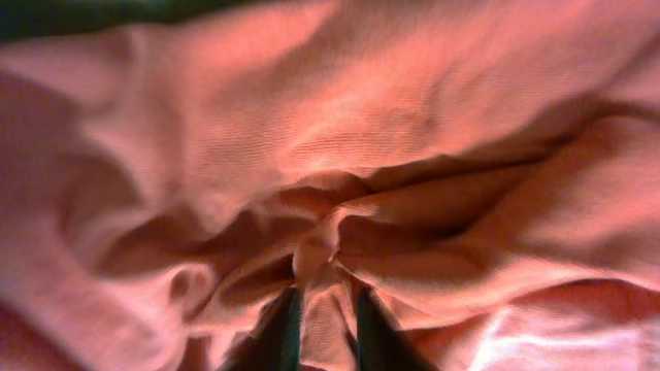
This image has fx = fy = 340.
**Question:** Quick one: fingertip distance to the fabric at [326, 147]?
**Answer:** 44 millimeters

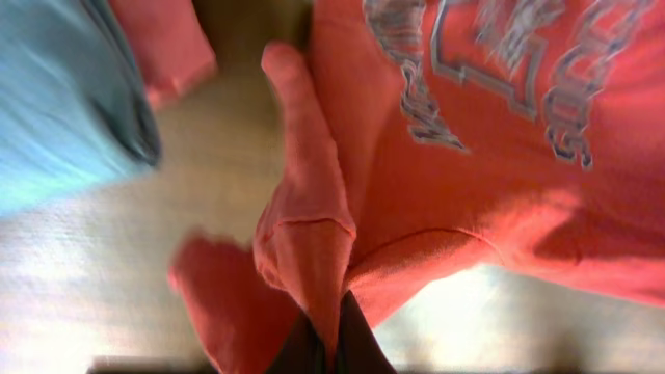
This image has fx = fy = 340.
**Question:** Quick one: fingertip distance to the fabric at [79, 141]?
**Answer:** 145 millimeters

